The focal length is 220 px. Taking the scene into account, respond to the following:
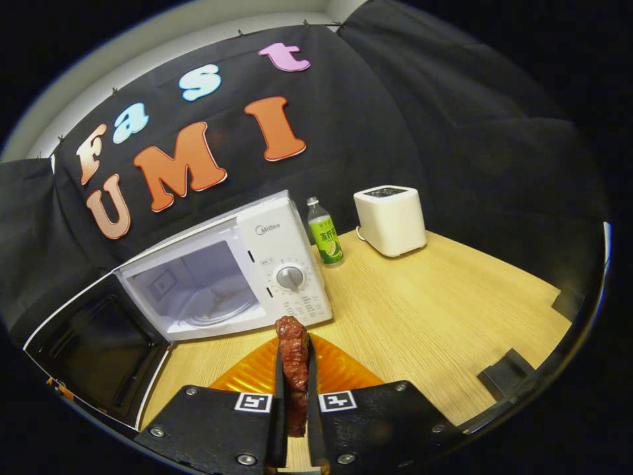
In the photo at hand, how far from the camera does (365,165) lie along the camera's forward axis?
0.745 metres

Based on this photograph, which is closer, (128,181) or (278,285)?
(278,285)

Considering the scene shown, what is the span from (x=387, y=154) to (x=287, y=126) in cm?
39.9

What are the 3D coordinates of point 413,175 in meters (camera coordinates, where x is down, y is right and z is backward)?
(-0.292, 0.408, -0.772)

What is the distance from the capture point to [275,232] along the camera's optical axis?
0.279 m

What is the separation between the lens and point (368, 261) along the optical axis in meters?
0.524

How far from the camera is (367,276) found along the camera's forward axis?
1.515ft

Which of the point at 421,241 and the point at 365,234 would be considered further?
the point at 365,234

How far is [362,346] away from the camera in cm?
26.9

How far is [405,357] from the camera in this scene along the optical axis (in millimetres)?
220

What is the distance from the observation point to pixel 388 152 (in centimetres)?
73.3

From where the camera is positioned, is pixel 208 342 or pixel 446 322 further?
pixel 208 342

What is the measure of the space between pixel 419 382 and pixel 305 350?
0.196 metres

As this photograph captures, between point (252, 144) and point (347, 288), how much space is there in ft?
2.035

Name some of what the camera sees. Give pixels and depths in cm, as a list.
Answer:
- meat (293, 369): 8.6 cm
- open microwave (225, 280): 54.9 cm

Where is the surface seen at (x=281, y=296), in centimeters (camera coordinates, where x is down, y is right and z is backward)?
(10.4, -5.2, -31.0)

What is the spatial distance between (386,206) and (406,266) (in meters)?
0.157

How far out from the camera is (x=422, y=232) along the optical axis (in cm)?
46.0
